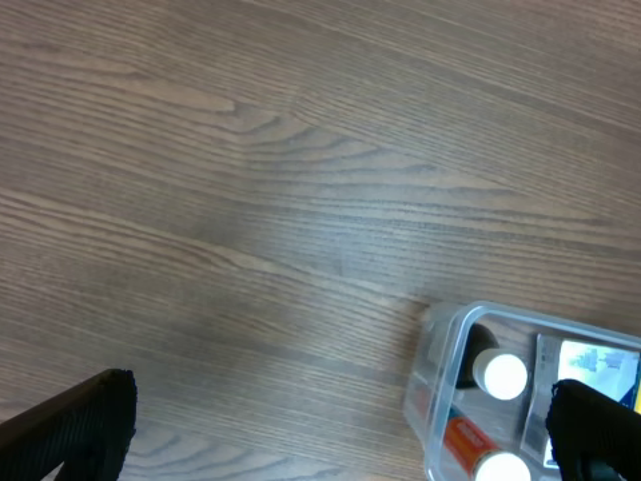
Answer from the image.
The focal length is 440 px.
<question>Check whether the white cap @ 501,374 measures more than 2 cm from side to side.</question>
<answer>yes</answer>
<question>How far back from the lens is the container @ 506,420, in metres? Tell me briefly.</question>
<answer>The container @ 506,420 is at a depth of 0.404 m.</answer>
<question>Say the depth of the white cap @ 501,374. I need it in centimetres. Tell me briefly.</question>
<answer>The estimated depth of the white cap @ 501,374 from the camera is 28.0 cm.</answer>
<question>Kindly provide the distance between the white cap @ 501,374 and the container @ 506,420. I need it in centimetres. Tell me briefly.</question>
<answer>Taking depth into account, the white cap @ 501,374 and the container @ 506,420 are 15.7 cm apart.</answer>
